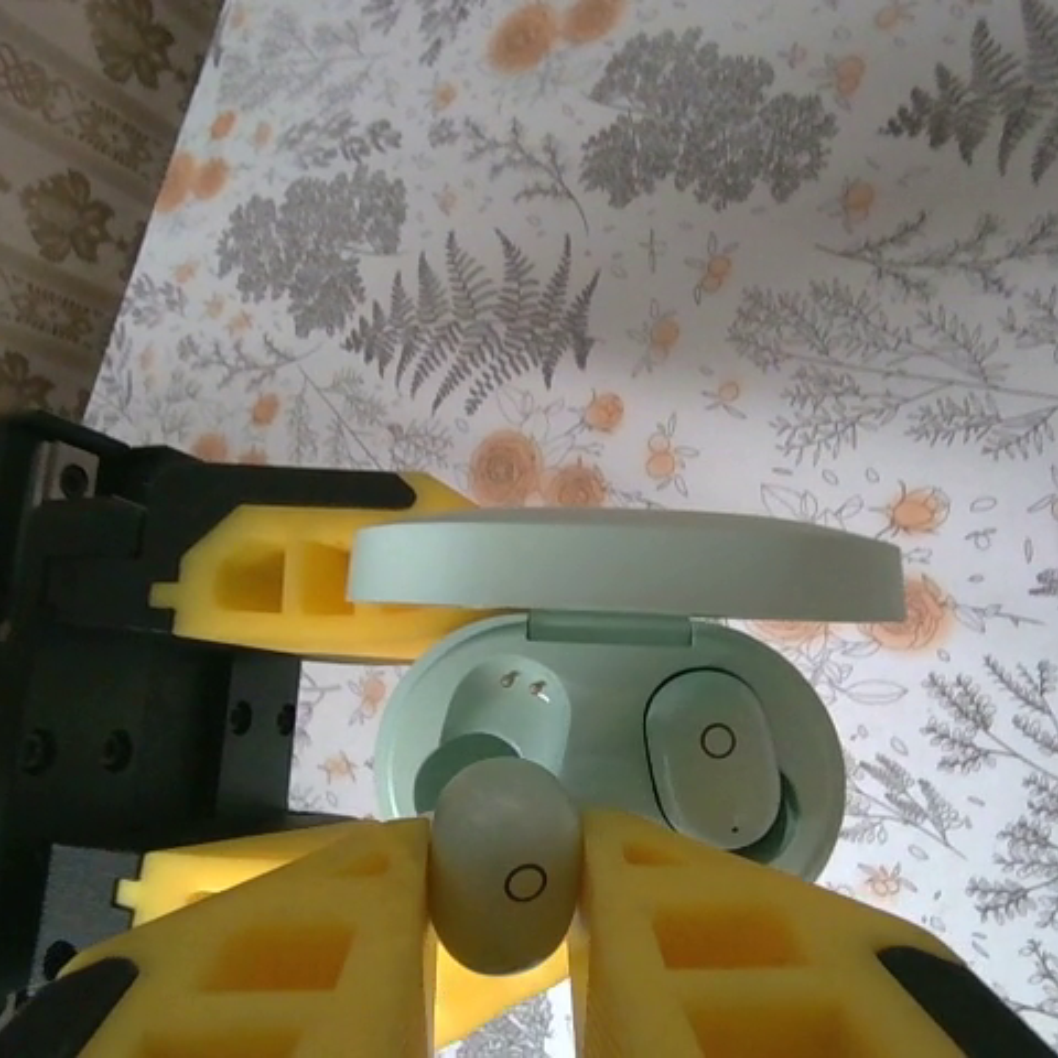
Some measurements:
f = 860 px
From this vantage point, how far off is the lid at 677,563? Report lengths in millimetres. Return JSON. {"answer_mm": 75}
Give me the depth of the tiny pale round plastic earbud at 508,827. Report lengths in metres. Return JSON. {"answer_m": 0.080}
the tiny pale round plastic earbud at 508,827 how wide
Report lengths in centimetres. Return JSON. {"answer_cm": 1.4}
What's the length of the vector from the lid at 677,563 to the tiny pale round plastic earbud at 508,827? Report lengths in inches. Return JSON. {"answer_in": 1.1}
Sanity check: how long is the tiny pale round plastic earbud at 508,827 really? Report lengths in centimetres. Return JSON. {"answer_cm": 2.0}
